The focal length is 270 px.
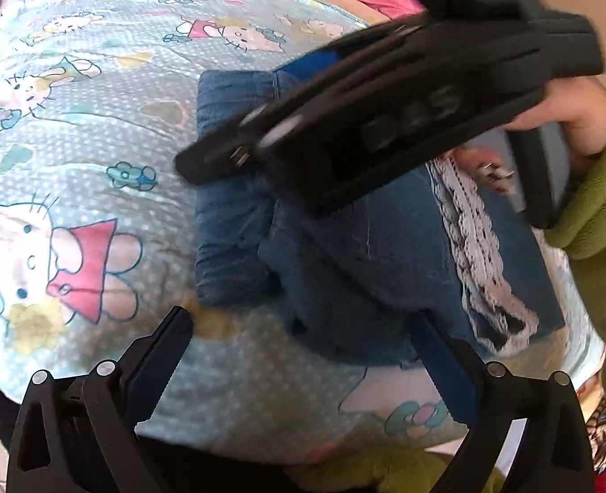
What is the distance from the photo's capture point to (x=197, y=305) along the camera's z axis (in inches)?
4.35

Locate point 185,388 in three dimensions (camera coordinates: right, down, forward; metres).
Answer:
(-0.048, 0.059, 0.095)

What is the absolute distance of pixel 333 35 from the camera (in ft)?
1.013

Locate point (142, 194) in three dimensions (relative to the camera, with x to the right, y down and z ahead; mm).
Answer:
(-80, -25, 118)

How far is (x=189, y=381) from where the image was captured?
9.6cm

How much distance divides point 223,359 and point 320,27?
0.423 metres

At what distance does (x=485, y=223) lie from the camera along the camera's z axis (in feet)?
0.628

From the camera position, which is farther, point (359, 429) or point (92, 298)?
point (359, 429)

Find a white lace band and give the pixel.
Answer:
(477,236)

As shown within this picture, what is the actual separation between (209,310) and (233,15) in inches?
13.53

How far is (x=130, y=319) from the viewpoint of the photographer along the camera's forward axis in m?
0.095

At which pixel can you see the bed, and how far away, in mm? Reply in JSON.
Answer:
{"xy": [90, 129], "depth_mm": 117}

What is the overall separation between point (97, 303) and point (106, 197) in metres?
0.052

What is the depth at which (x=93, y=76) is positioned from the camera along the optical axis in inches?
5.34

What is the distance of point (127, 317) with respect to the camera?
0.310 feet

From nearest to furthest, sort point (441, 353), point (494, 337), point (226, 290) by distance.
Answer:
point (441, 353)
point (226, 290)
point (494, 337)

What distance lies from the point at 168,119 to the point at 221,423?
0.170 meters

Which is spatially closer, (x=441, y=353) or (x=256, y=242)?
(x=441, y=353)

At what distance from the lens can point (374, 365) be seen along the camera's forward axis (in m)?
0.124
